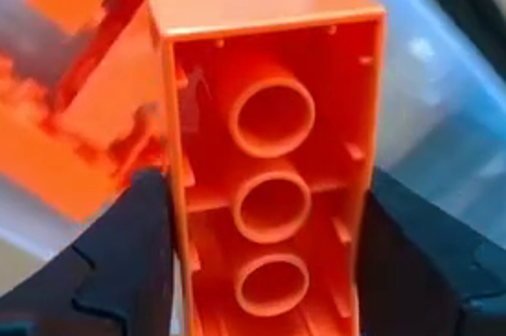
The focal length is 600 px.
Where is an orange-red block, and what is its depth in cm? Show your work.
Position in the image: (269, 48)
Endpoints: (172, 186), (371, 165)
Size in the image = sqrt((371 - 172)**2 + (186 - 165)**2) = 200 px
Actual size ~ 3.0 cm
Depth = focal length * actual size / size in the image = 600 * 3.0 / 200 = 9.0 cm
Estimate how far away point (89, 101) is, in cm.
19.9
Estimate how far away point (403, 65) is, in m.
0.265
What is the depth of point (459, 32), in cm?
25.8
